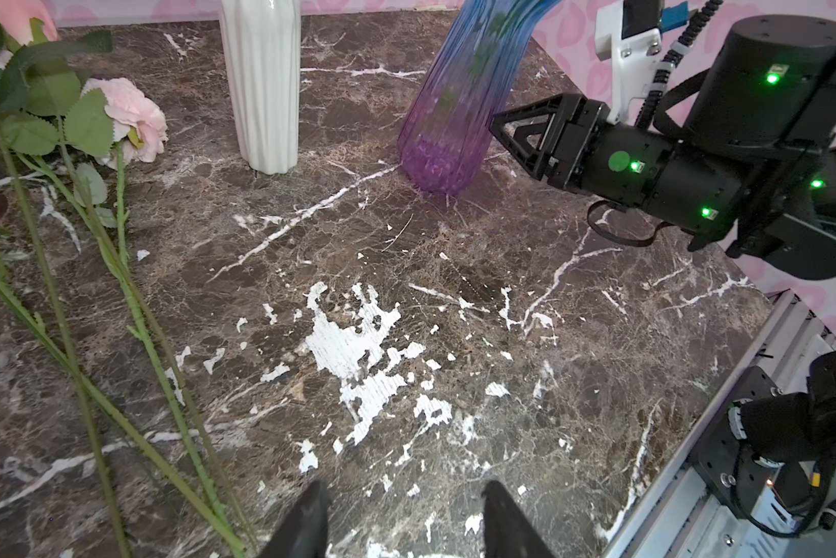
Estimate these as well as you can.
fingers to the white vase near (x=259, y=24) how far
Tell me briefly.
About 0.296 m straight-line.
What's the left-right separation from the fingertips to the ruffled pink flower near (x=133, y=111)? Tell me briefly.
Close to 0.242 m to the left.
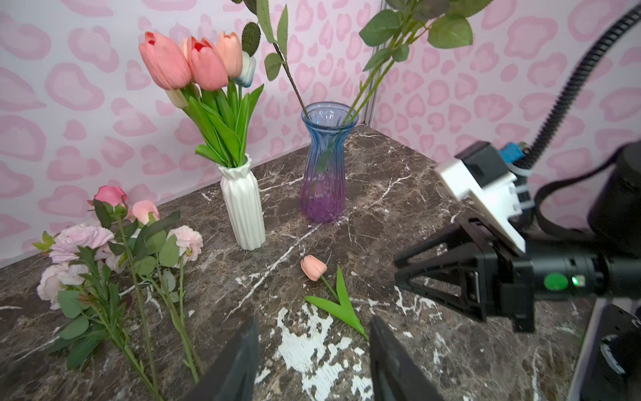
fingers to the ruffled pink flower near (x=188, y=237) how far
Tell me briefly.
About 0.405 m straight-line.
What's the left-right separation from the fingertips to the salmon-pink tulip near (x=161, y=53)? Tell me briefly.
Close to 0.137 m to the left.
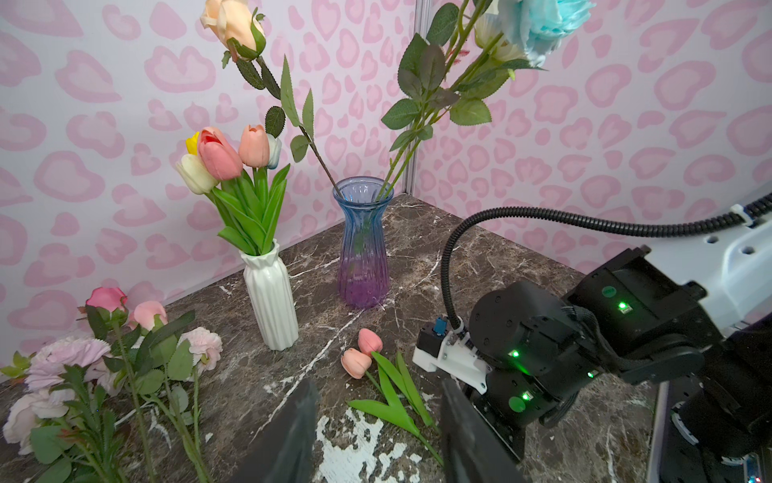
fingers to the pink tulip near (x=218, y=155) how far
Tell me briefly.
About 0.253 m straight-line.
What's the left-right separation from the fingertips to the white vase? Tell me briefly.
Close to 0.154 m to the left.
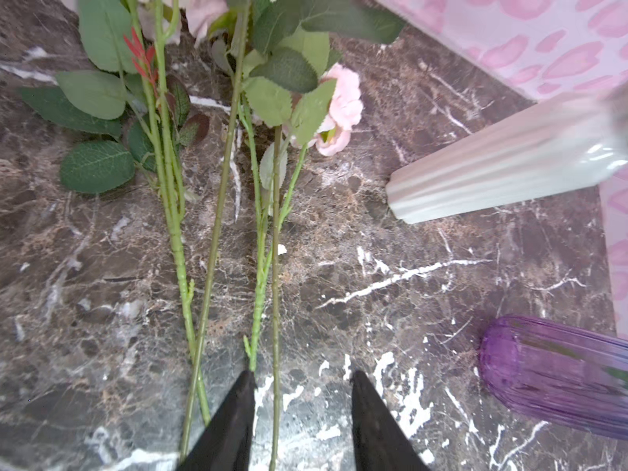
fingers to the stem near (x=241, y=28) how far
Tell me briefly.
About 0.208 m straight-line.
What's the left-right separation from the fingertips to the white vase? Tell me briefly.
Close to 0.152 m to the right.
